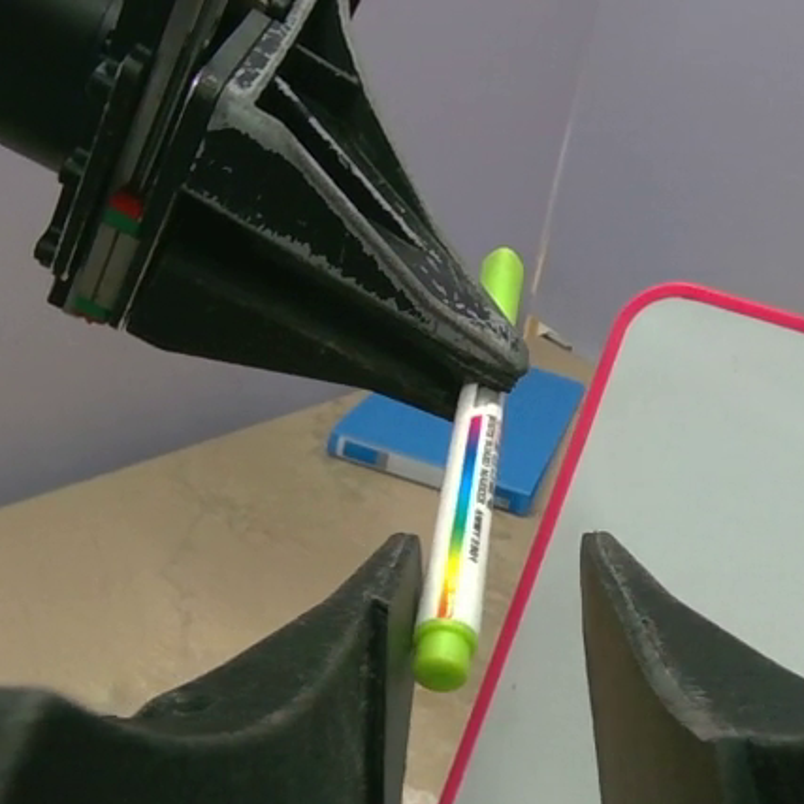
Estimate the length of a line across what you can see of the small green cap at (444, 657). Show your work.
Real span: about 1.1 cm
Edge pixels: (444, 620), (444, 691)
Apparent span = 691 - 620 = 71 px
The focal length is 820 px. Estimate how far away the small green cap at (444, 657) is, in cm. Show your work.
Depth = focal length * real span / apparent span = 820 * 1.1 / 71 = 12.7 cm
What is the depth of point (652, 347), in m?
0.320
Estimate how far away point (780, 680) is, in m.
0.083
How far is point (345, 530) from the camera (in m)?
0.561
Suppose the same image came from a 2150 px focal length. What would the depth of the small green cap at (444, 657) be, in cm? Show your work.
Depth = focal length * real span / apparent span = 2150 * 1.1 / 71 = 33.3 cm
